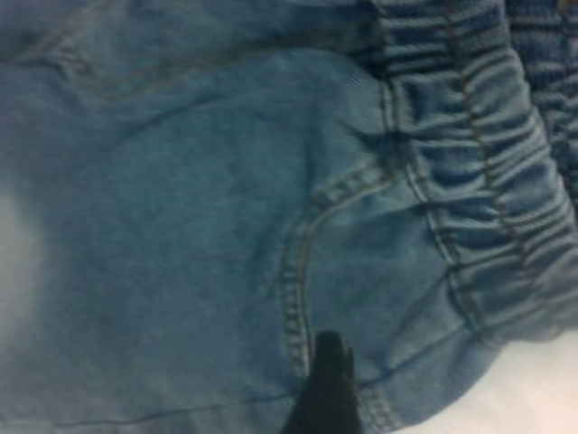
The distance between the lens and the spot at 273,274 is 0.236 m.
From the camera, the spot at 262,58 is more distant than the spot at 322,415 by 0.135 m.
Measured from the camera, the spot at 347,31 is 0.211 m away.
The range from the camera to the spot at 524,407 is 0.223 m.
